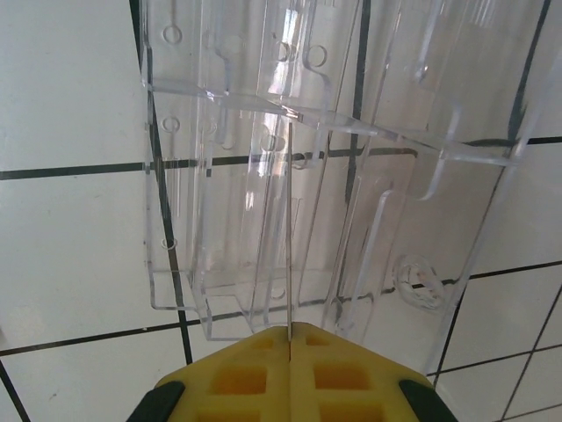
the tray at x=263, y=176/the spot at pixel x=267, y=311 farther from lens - the spot at pixel x=267, y=311
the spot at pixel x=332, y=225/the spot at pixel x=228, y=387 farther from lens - the spot at pixel x=332, y=225
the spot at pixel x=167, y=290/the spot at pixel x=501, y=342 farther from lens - the spot at pixel x=501, y=342
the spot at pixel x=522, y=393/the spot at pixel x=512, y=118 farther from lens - the spot at pixel x=522, y=393
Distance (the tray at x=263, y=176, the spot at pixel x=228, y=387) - 12 cm
